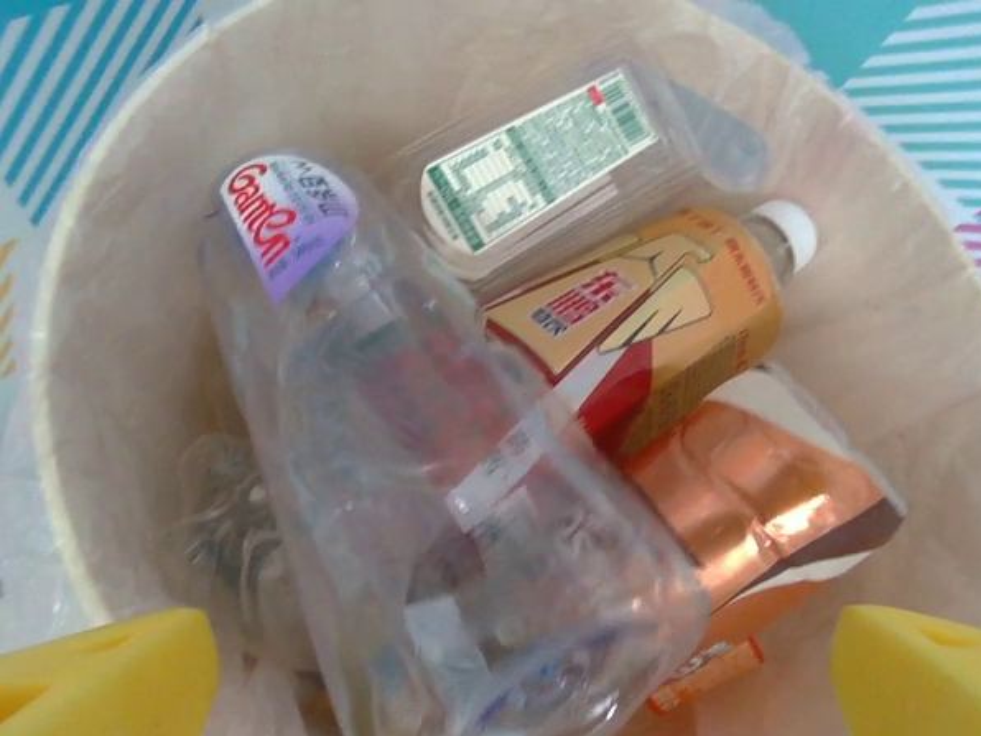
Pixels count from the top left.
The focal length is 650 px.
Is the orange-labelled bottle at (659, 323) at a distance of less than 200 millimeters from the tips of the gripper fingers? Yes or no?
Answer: yes
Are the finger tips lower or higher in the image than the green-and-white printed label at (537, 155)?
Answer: lower
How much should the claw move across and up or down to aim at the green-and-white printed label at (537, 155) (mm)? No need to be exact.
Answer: right: 6 millimeters / up: 51 millimeters
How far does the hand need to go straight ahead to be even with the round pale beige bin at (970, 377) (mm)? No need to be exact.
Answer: 121 millimeters
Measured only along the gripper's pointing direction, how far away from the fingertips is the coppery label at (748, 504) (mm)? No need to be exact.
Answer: 59 millimeters
